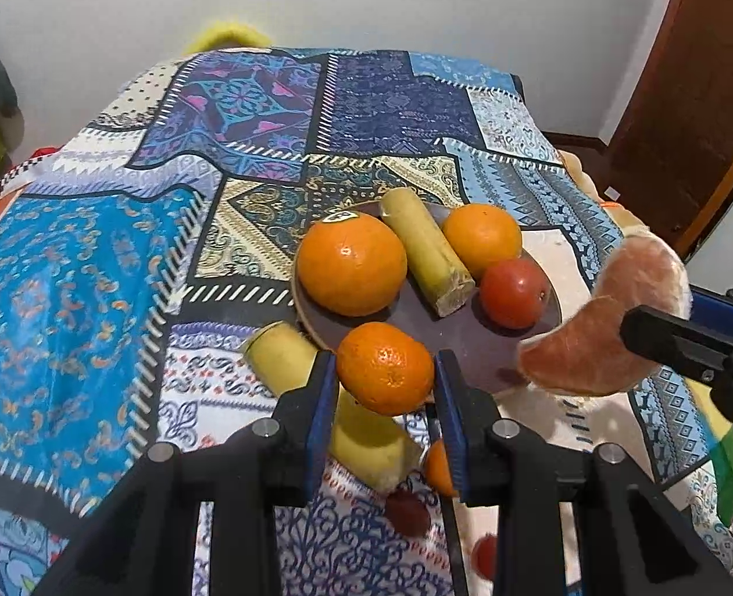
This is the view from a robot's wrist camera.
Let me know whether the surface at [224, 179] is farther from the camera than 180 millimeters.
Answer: Yep.
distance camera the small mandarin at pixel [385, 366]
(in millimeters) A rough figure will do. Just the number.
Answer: 105
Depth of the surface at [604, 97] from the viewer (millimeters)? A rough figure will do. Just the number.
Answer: 1493
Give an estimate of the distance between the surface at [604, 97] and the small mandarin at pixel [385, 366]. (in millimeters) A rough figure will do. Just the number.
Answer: 2273
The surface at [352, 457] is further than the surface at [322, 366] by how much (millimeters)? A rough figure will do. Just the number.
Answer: 52
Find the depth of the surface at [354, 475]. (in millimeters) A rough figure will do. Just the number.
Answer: 177
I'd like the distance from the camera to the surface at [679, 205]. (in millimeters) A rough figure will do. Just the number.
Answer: 1285
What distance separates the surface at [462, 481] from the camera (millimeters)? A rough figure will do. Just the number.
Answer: 70
